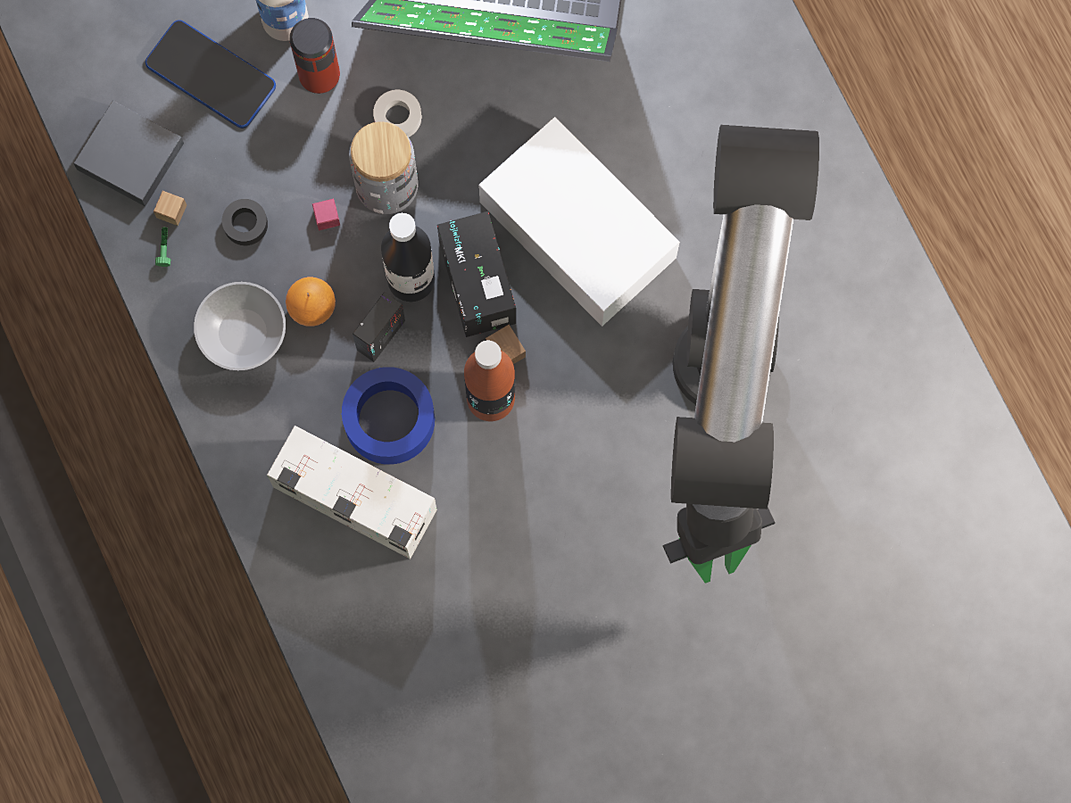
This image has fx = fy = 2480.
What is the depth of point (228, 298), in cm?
309.9
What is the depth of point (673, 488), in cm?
260.7
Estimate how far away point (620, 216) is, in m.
3.064
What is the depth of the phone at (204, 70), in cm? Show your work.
Actual size ≈ 15.9 cm
Edges: (160, 41), (262, 107)
Size in pixels = sqrt((262 - 160)^2 + (107 - 41)^2) = 121 px
Depth = focal length * actual size / size in pixels = 2480 * 15.9 / 121 = 325.9 cm
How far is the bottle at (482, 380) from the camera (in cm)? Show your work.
Actual size ≈ 5.8 cm
Edges: (465, 380), (514, 380)
Size in pixels = 514 - 465 = 49 px
Depth = focal length * actual size / size in pixels = 2480 * 5.8 / 49 = 293.6 cm
